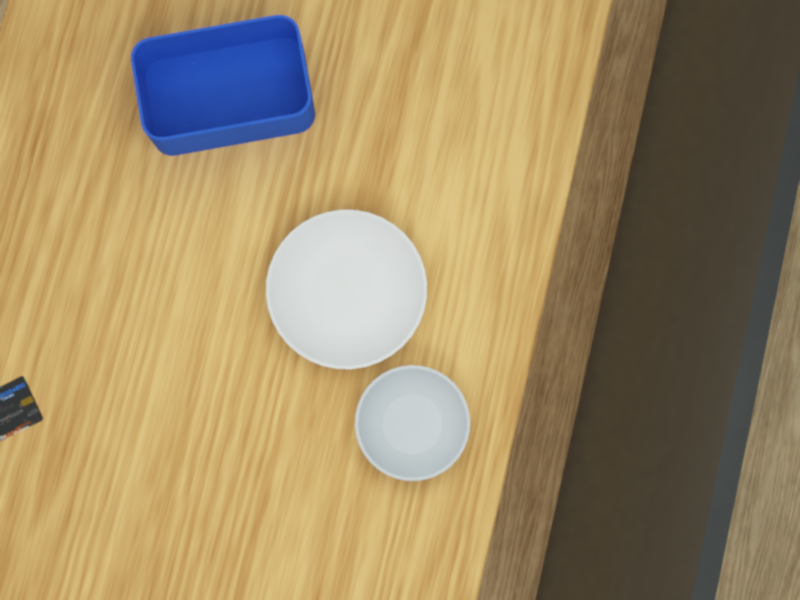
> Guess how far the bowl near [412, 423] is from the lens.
1.41m.
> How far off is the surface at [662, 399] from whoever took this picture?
Somewhere near 1.50m.
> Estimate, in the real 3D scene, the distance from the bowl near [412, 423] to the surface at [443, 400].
About 0.04m apart.
